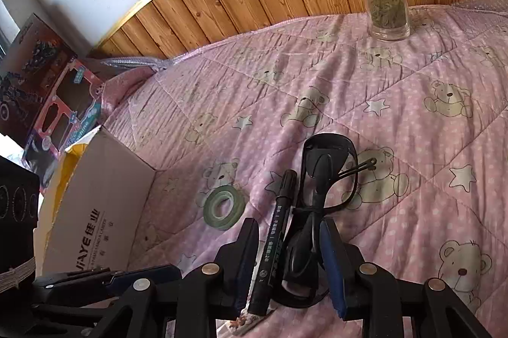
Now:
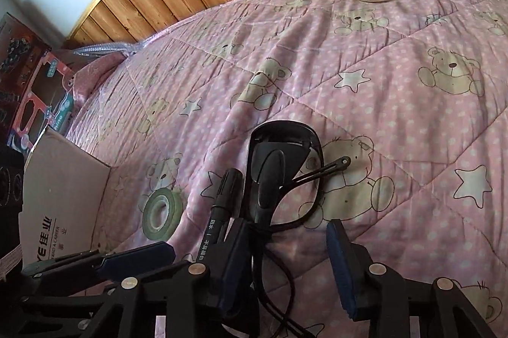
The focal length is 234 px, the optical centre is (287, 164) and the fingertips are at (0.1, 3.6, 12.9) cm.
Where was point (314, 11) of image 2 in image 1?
[342, 47]
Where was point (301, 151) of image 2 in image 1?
[343, 154]
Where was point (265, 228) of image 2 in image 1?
[320, 210]
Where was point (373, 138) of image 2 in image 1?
[393, 148]
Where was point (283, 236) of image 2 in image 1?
[331, 216]
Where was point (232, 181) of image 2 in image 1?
[291, 179]
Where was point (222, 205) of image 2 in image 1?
[285, 196]
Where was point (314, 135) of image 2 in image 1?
[350, 143]
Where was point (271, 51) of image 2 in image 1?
[312, 81]
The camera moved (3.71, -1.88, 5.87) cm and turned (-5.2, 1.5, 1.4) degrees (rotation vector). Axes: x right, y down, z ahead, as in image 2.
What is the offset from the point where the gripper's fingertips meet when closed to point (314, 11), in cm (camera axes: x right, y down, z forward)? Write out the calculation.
In image 1: (342, 47)
Lens distortion: too large to triangulate
Depth by eye ≈ 24.3 cm
Right of the camera ≈ 3.2 cm
Down from the camera ≈ -19.0 cm
From the fingertips = (right, down, depth) - fingertips = (3.2, -19.0, 24.3) - (0.1, 3.6, 12.9) = (3.1, -22.6, 11.4) cm
Between the fingers? no
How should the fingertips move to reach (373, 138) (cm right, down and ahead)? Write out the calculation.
In image 1: (393, 148)
Lens distortion: small
Without the rotation = (393, 148) rotated by (5.2, -1.5, -1.4) degrees = (386, 124)
Parallax in y = 124 - 138 = -14 px
Pixels from centre = 124 - 164 = -40 px
Depth = (focal length · move down - pixels from centre · move ahead) / parallax = (234 · (-1.88) - (-40) · 5.87) / (-14) = (-439.92 - (-234.8)) / (-14) = -205.12 / (-14) = 14.7 cm
Right of the camera ≈ 5.6 cm
Down from the camera ≈ -1.7 cm
From the fingertips = (right, down, depth) - fingertips = (5.6, -1.7, 14.7) - (0.1, 3.6, 12.9) = (5.5, -5.3, 1.8) cm
Between the fingers? no
